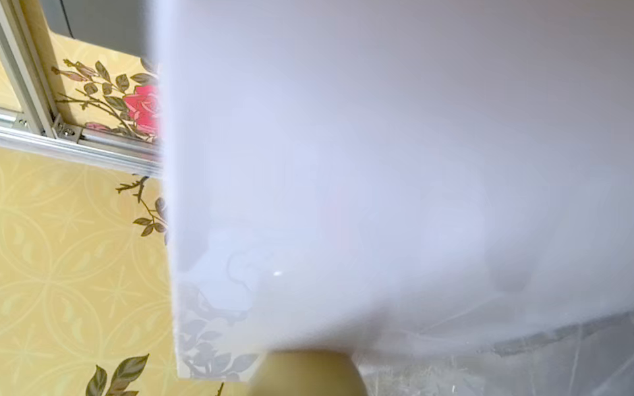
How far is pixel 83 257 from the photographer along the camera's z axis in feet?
2.214

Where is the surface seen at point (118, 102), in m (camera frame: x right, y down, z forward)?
(-0.290, -0.131, 0.662)

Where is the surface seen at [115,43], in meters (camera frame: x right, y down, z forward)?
(-0.099, -0.071, 0.222)

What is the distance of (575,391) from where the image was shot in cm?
14.2

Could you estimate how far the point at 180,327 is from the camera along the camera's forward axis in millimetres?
95

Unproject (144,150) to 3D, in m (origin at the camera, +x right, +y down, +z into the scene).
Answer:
(-0.283, -0.073, 0.742)

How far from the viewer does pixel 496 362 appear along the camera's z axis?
7.14 inches

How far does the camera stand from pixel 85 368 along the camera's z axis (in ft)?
2.031

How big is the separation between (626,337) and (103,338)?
26.10 inches

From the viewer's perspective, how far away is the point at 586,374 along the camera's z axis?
14.0cm

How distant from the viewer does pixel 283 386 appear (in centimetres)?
9.9

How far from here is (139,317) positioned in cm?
66.6

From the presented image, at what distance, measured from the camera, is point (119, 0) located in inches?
7.76

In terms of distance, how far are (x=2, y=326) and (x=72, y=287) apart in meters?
0.092
